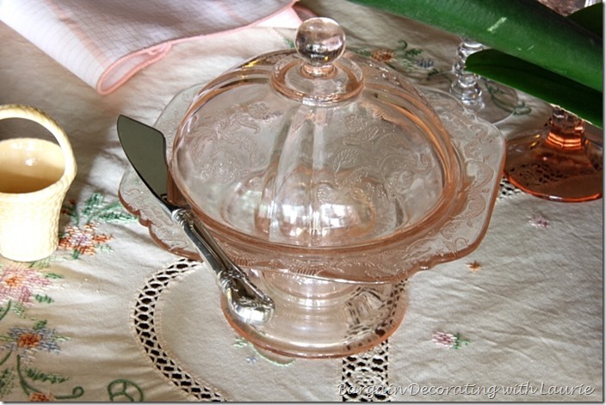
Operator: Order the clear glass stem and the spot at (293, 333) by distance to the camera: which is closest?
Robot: the spot at (293, 333)
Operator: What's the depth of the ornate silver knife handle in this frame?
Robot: 0.633 m
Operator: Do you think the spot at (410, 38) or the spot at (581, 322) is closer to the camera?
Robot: the spot at (581, 322)
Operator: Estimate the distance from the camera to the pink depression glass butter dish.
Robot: 0.698 m
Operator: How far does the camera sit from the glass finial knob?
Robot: 0.685 m
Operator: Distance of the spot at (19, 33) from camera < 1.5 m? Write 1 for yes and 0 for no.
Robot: 1
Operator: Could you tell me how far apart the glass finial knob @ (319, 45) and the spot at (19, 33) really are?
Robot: 0.333 m
